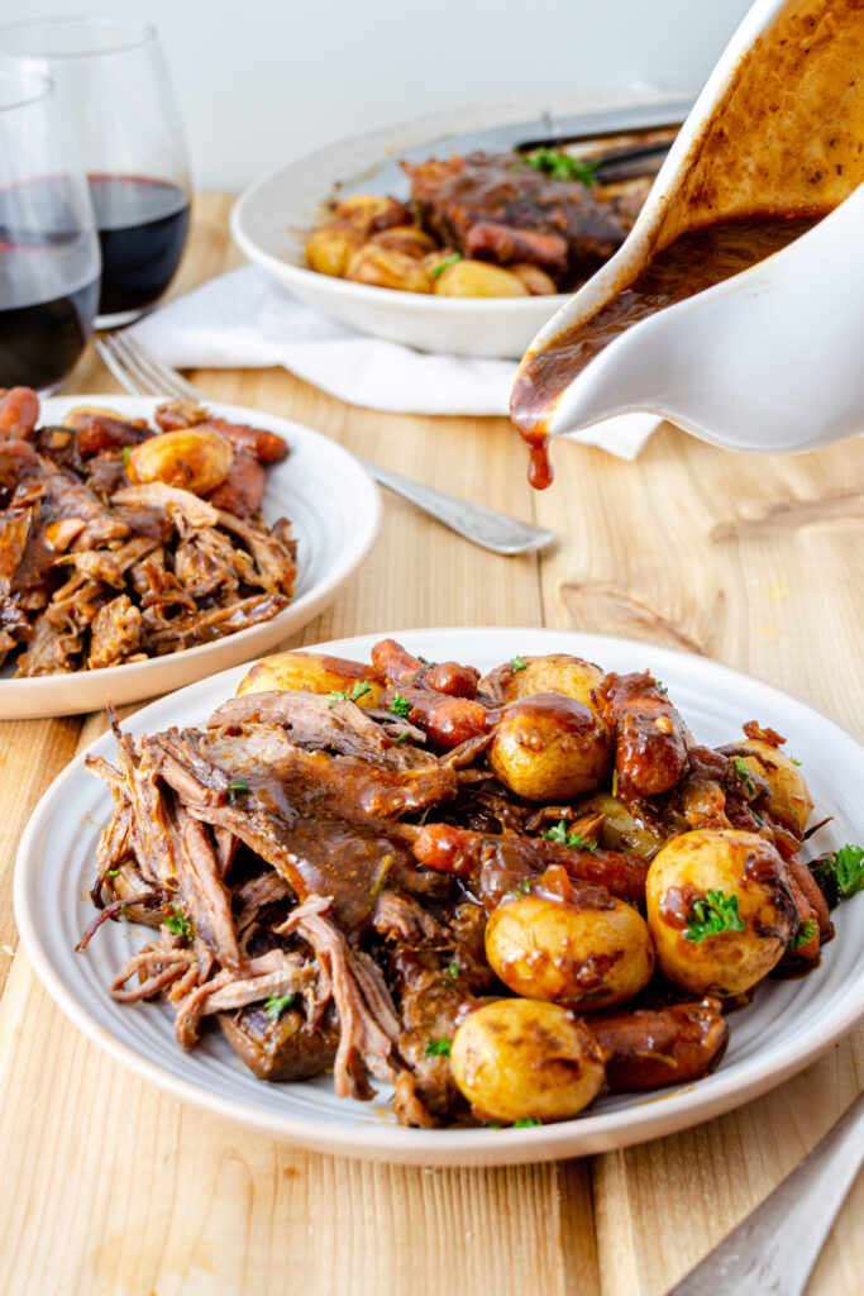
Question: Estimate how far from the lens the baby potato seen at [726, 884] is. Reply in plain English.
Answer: 594 millimeters from the camera.

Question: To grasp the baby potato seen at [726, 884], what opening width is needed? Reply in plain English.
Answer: Around 44 millimeters, I'd say.

